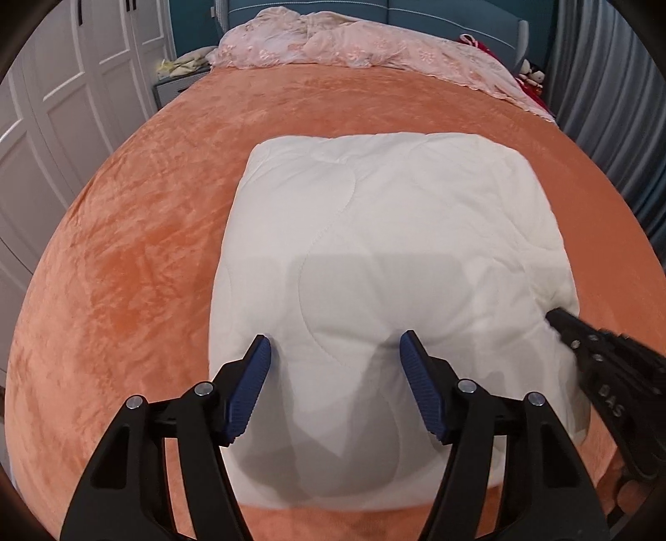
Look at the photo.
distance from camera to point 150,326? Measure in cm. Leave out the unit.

18.9

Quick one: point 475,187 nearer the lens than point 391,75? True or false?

true

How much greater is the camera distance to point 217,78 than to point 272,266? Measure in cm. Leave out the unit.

55.1

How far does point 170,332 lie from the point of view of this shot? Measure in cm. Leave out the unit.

18.9

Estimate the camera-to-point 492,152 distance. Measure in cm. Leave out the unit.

17.7

